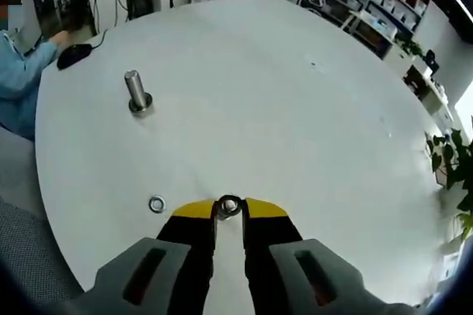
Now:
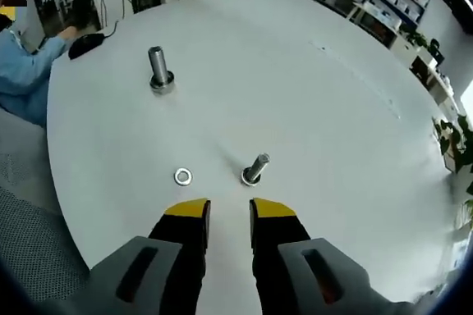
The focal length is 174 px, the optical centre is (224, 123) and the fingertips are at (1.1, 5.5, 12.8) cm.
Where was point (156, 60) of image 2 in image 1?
[133, 85]
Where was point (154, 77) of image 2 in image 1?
[133, 101]
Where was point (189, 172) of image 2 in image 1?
[164, 200]
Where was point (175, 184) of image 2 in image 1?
[150, 211]
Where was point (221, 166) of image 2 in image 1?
[196, 195]
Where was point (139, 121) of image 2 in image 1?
[118, 145]
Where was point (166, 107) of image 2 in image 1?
[144, 131]
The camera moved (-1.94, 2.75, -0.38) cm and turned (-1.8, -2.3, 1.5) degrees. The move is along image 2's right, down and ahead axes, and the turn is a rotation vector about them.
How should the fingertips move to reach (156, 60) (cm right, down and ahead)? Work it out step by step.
Same point in image 1: (133, 85)
Lens distortion: too large to triangulate
Estimated depth ~ 19.3 cm
Right of the camera ~ -8.4 cm
Down from the camera ~ -7.8 cm
From the fingertips = (right, down, depth) - fingertips = (-8.4, -7.8, 19.3) - (1.1, 5.5, 12.8) = (-9.5, -13.3, 6.5) cm
Between the fingers? no
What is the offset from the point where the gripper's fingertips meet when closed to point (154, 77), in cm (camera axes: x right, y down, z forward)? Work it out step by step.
Same point in image 1: (133, 101)
Lens distortion: too large to triangulate
Estimated depth ~ 22.0 cm
Right of the camera ~ -9.5 cm
Down from the camera ~ -6.3 cm
From the fingertips = (right, down, depth) - fingertips = (-9.5, -6.3, 22.0) - (1.1, 5.5, 12.8) = (-10.6, -11.8, 9.2) cm
Between the fingers? no
